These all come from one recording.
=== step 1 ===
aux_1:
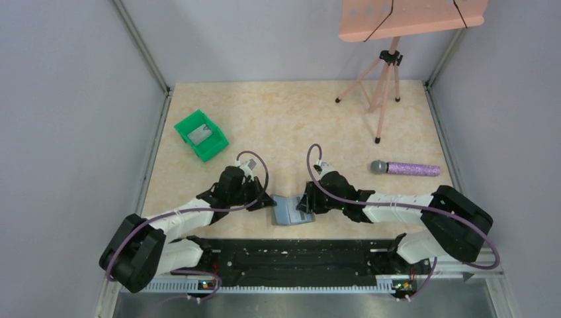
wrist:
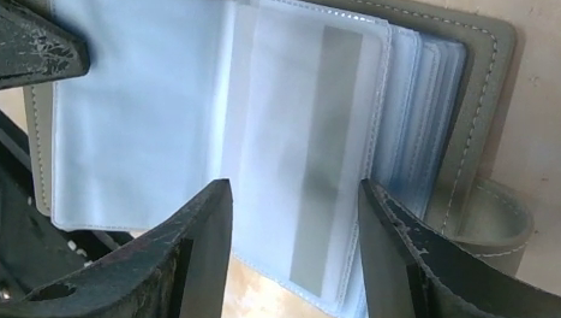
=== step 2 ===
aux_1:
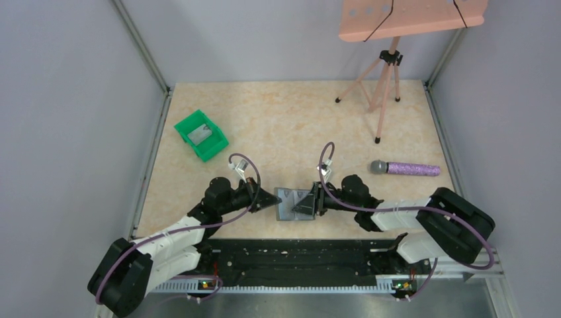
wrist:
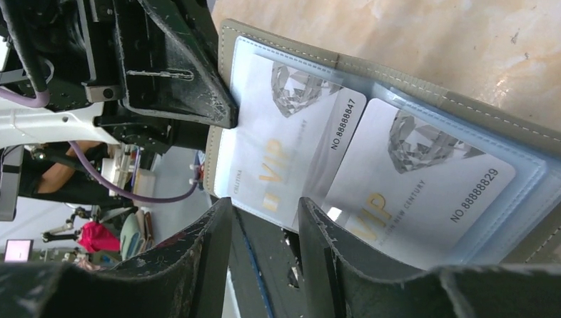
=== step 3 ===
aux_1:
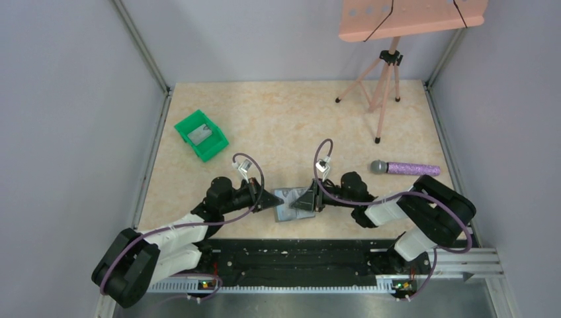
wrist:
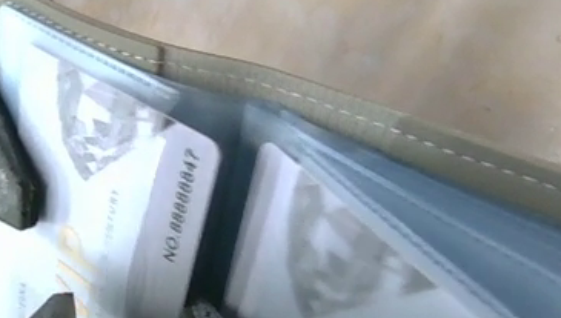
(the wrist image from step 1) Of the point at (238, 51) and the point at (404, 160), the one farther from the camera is the point at (238, 51).
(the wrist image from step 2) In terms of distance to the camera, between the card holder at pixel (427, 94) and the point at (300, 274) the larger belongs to the point at (300, 274).
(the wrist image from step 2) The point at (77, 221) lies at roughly 2.617 meters from the camera.
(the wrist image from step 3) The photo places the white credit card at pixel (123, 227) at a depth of 0.132 meters.
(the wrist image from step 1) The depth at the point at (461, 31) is 0.132 meters.
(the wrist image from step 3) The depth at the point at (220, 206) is 0.126 meters.
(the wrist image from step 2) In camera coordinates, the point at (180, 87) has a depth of 0.171 meters.
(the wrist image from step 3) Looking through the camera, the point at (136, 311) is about 0.137 meters away.
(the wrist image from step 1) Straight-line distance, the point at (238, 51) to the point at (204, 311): 0.087 meters.
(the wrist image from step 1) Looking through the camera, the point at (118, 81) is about 0.172 meters away.
